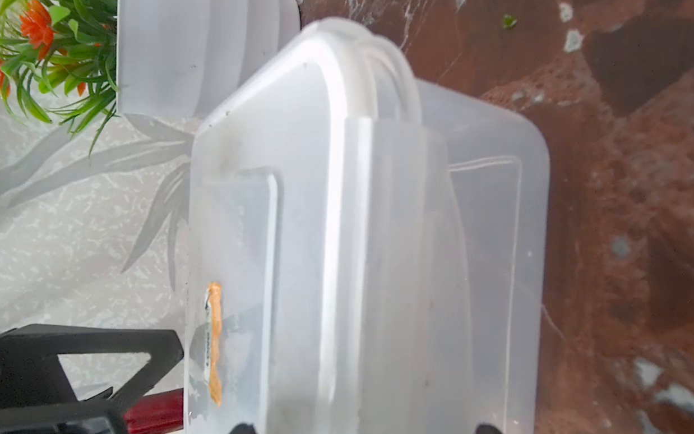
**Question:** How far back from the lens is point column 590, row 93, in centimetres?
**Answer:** approx. 10.8 centimetres

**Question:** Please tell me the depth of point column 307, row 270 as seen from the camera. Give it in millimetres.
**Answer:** approx. 82 millimetres

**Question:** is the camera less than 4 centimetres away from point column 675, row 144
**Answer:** no

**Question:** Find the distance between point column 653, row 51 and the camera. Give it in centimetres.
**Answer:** approx. 9.5 centimetres

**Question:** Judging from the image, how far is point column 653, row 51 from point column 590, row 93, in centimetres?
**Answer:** approx. 1.7 centimetres

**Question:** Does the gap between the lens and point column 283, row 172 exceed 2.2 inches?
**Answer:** yes

